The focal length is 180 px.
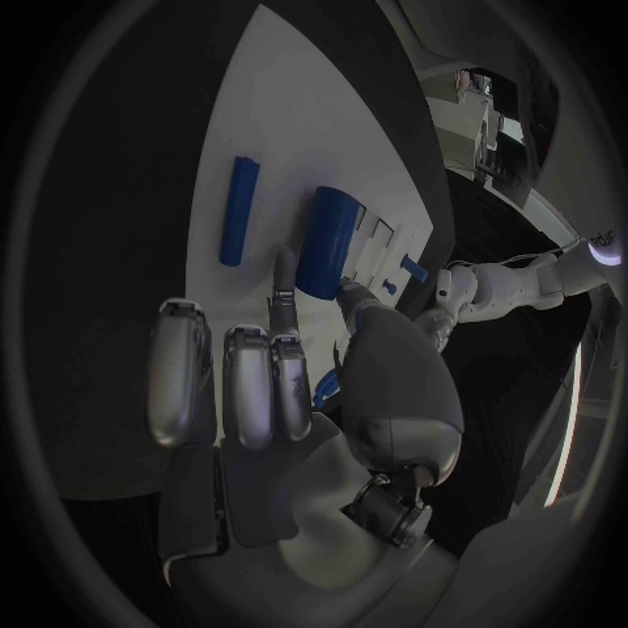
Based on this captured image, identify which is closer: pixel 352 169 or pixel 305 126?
pixel 305 126

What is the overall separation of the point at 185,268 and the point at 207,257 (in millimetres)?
17

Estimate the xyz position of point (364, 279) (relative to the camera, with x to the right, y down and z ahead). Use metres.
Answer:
(0.060, -0.031, 0.190)

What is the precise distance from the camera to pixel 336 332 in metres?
0.25

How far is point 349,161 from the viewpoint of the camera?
0.13 metres

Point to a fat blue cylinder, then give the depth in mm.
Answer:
(327, 238), 108 mm

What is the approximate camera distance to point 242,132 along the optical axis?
0.08 meters

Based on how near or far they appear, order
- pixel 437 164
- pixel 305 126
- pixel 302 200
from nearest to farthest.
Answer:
1. pixel 305 126
2. pixel 302 200
3. pixel 437 164

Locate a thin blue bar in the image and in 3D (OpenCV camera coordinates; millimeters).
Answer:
(240, 211), at (-39, -46, 88)

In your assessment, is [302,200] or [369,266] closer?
[302,200]

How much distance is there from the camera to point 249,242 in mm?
114

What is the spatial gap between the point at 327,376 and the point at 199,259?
263mm

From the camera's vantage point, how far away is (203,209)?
86 mm

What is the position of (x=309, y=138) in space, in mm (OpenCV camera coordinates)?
(0, -97, 99)

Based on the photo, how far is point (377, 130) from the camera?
0.406 feet

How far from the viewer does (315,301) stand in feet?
0.62

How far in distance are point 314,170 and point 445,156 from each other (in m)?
1.65

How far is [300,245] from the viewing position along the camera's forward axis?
0.14 m

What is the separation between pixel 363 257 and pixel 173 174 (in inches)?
6.58
